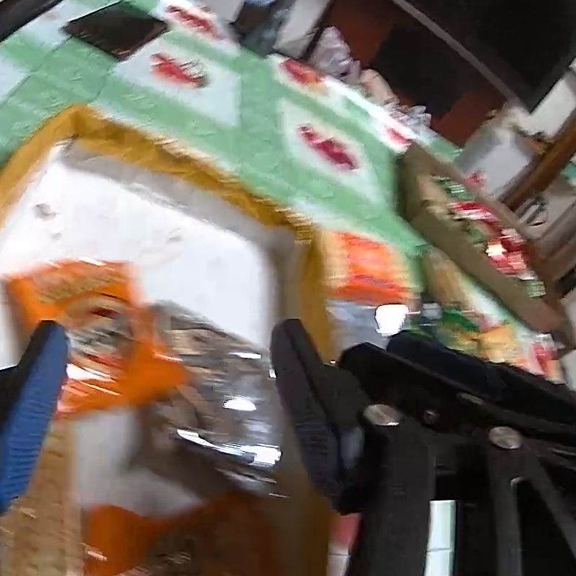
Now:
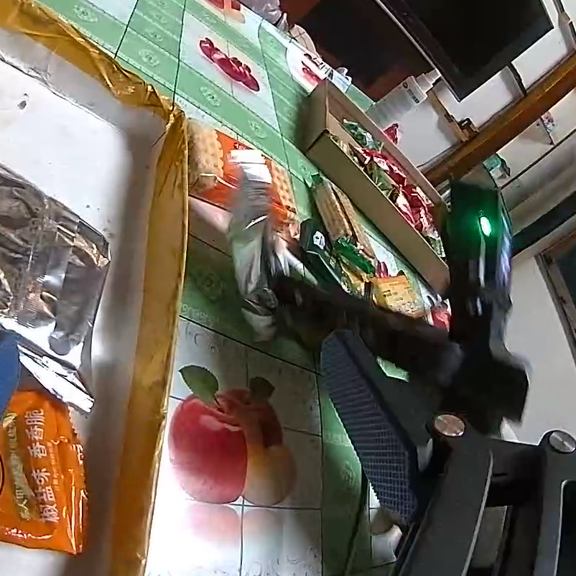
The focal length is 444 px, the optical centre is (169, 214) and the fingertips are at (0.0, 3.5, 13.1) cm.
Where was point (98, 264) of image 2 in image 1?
[268, 380]
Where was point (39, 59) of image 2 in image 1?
[182, 193]
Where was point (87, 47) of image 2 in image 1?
[228, 181]
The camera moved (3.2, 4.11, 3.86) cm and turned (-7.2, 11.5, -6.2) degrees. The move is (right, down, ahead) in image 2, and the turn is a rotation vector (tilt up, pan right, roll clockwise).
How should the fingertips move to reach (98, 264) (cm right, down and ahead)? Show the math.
In image 1: (268, 380)
Lens distortion: too large to triangulate
Depth ≈ 18.1 cm
Right of the camera = (x − centre x) × depth ÷ focal length = (98 − 169) × 18.1 ÷ 444 = -2.9 cm
Down from the camera = (y − centre y) × depth ÷ focal length = (264 − 214) × 18.1 ÷ 444 = 2.0 cm
From the fingertips = (right, down, depth) − fingertips = (-2.9, 2.0, 18.1) − (0.0, 3.5, 13.1) = (-2.9, -1.5, 5.0) cm
Between the fingers? no
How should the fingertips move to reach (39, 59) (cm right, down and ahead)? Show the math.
In image 1: (182, 193)
Lens distortion: too large to triangulate
Depth ≈ 24.7 cm
Right of the camera ≈ -7.8 cm
Down from the camera ≈ -9.3 cm
From the fingertips = (right, down, depth) − fingertips = (-7.8, -9.3, 24.7) − (0.0, 3.5, 13.1) = (-7.8, -12.8, 11.6) cm
Between the fingers? no
